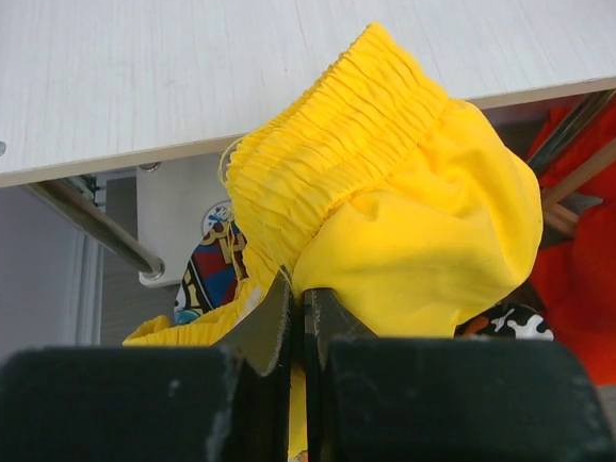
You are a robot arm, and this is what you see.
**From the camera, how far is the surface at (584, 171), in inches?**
18.8 inches

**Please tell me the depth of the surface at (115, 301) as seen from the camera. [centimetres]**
59.7 centimetres

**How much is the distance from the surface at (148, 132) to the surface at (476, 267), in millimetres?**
228 millimetres

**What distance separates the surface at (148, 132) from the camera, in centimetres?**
28.0 centimetres

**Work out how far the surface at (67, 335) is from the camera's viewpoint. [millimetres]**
584 millimetres

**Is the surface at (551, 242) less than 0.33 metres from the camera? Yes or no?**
no

